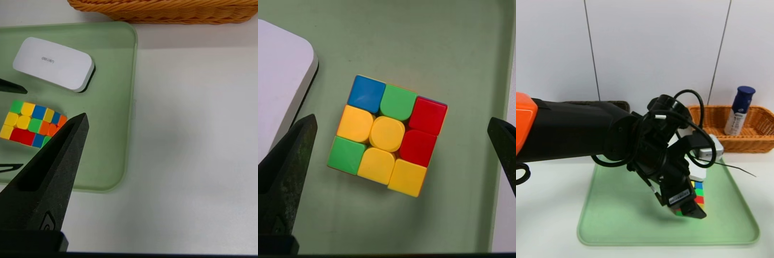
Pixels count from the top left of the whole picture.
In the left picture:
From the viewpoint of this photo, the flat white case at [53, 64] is 0.35m away.
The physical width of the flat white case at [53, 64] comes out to 0.06m.
